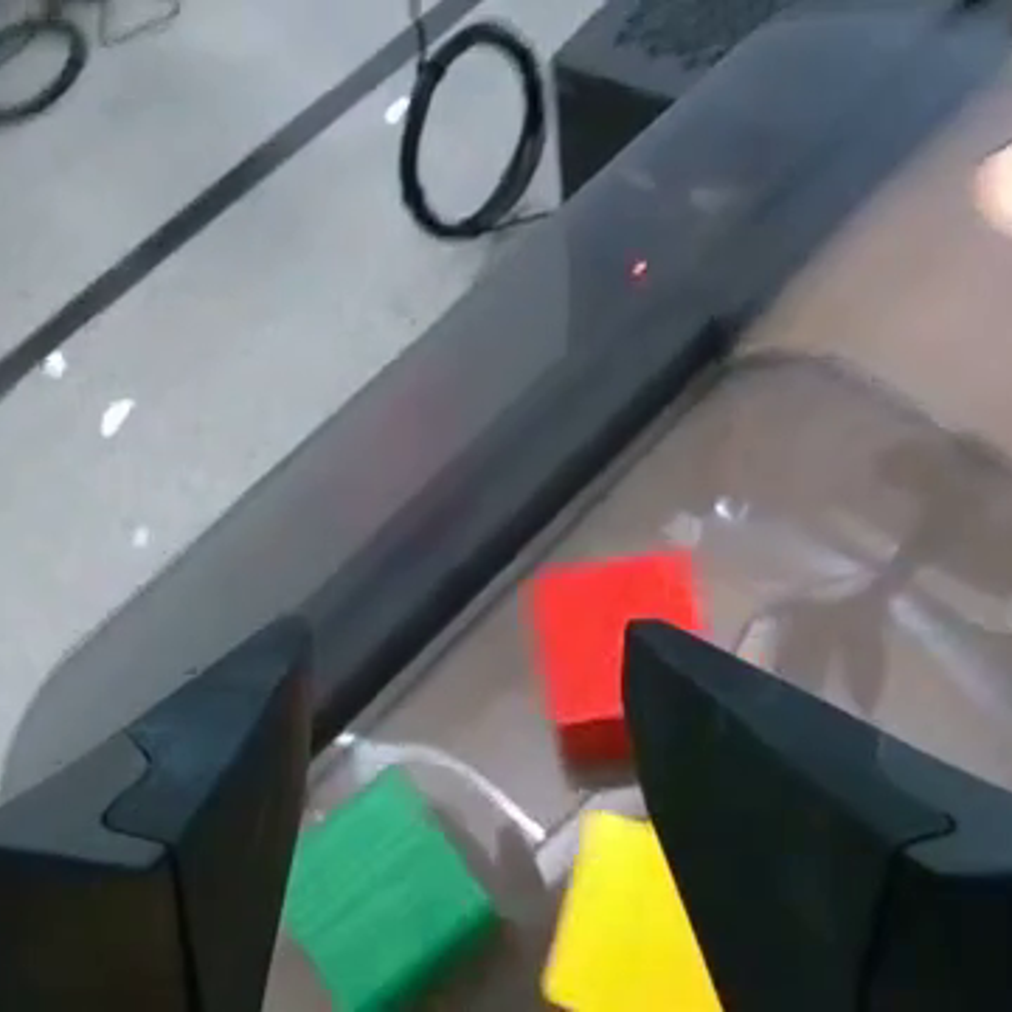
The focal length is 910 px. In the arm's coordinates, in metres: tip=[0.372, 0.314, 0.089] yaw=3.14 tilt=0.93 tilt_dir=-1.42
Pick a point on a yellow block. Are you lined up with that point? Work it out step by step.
Yellow block: at (628, 915)
Going straight down, the gripper lands at: (524, 837)
Gap right in the image ~ 0.017 m
Gap up in the image ~ -0.020 m
Image right, in the arm's axes = (cos(yaw), sin(yaw)) = (cos(3.14), sin(3.14)) = (-1.000, 0.002)
Image up, in the arm's axes = (-sin(yaw), cos(yaw)) = (-0.002, -1.000)
Move = gap right * image right + gap up * image up = 0.017 * (-1.000, 0.002) + (-0.020) * (-0.002, -1.000) = (-0.017, 0.020) m
Goal = tip + move = (0.372, 0.314) + (-0.017, 0.020) = (0.355, 0.334) m
Length of the move = sqrt((-0.017)**2 + 0.020**2) = 0.026 m
Lined up (within 0.02 m)? 0.026 >= 0.02, so no
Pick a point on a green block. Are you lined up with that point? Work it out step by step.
Green block: at (383, 872)
Going straight down, the gripper lands at: (524, 837)
Gap right in the image ~ -0.021 m
Gap up in the image ~ -0.012 m
Image right, in the arm's axes = (cos(yaw), sin(yaw)) = (cos(3.14), sin(3.14)) = (-1.000, 0.002)
Image up, in the arm's axes = (-sin(yaw), cos(yaw)) = (-0.002, -1.000)
Move = gap right * image right + gap up * image up = -0.021 * (-1.000, 0.002) + (-0.012) * (-0.002, -1.000) = (0.021, 0.012) m
Goal = tip + move = (0.372, 0.314) + (0.021, 0.012) = (0.393, 0.326) m
Length of the move = sqrt(0.021**2 + 0.012**2) = 0.024 m
Lined up (within 0.02 m)? 0.024 >= 0.02, so no
